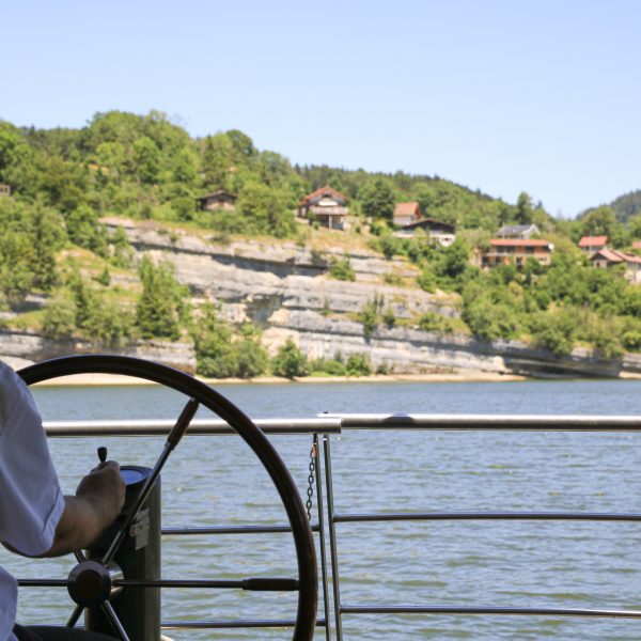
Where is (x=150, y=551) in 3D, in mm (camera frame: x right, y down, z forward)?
(-260, 352, 1544)

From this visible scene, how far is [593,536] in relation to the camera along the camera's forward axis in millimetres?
11742

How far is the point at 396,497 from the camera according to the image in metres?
17.0

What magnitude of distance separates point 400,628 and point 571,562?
16.1 feet

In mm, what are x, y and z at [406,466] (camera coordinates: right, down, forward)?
(1989, 3373, 23438)

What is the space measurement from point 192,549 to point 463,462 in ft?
48.6

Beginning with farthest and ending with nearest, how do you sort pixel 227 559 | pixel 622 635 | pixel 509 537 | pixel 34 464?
pixel 509 537 > pixel 227 559 > pixel 622 635 > pixel 34 464

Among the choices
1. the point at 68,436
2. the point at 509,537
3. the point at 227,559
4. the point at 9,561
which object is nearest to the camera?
the point at 68,436

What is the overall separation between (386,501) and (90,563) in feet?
50.7

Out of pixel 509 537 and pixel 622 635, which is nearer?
pixel 622 635

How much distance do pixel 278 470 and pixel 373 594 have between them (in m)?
7.52

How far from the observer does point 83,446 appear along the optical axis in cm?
2842

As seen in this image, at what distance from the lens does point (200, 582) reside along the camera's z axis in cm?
123

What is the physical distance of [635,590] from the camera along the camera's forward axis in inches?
336

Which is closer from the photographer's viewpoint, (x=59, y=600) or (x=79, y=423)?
(x=79, y=423)

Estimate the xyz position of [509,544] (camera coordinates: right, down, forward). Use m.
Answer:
(2.07, 2.45, 11.11)

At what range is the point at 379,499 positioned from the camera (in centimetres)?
1666

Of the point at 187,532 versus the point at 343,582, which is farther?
the point at 343,582

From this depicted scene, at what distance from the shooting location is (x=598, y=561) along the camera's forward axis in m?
10.3

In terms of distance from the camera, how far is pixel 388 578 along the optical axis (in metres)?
9.05

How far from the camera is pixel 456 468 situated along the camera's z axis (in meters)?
21.7

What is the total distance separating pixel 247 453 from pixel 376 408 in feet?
115

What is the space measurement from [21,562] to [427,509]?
755 cm
